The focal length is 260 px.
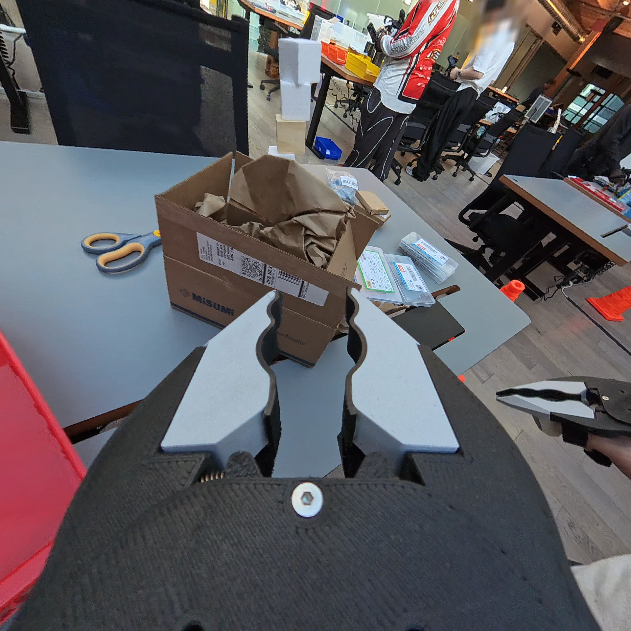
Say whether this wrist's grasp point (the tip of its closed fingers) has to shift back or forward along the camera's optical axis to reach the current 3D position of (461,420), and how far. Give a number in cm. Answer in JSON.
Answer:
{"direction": "back", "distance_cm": 8.4}

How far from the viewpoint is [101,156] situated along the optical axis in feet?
1.796

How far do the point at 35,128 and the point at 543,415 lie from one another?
110.06 inches

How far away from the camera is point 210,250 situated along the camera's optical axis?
292 millimetres

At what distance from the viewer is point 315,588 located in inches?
1.58

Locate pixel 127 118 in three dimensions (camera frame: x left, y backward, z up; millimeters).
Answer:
(456, -642, 478)

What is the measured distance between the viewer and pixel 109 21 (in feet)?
1.788

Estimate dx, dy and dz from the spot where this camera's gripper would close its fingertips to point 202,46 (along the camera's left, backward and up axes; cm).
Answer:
(27.3, -48.7, 63.6)

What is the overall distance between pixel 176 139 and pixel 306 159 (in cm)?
239.5

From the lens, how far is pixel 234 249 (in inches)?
11.11

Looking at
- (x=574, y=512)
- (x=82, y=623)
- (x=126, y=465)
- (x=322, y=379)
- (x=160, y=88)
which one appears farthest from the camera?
(x=574, y=512)

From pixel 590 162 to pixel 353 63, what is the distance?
2.494 meters

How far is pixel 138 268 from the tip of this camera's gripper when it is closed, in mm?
387

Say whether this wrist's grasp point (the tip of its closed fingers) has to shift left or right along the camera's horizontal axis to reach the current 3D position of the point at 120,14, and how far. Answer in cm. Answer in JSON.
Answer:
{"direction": "left", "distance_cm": 40.3}

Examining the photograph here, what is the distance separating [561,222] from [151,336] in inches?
75.73

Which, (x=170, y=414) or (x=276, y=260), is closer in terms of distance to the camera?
(x=170, y=414)

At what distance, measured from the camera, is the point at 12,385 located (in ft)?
0.906

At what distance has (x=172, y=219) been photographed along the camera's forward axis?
27.5 cm

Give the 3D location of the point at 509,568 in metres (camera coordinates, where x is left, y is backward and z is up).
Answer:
(-0.031, -0.042, -0.040)

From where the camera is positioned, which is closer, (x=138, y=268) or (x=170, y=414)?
(x=170, y=414)

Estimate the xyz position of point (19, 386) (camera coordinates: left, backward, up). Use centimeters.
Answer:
(31.0, -27.7, -7.5)

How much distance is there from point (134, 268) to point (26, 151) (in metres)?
0.348

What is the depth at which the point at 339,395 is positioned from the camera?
0.393m

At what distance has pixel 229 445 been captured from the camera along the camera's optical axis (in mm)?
65

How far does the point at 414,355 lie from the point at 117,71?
2.918 feet

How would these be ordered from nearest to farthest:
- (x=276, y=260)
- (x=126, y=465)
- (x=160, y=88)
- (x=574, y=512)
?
(x=126, y=465) < (x=276, y=260) < (x=160, y=88) < (x=574, y=512)
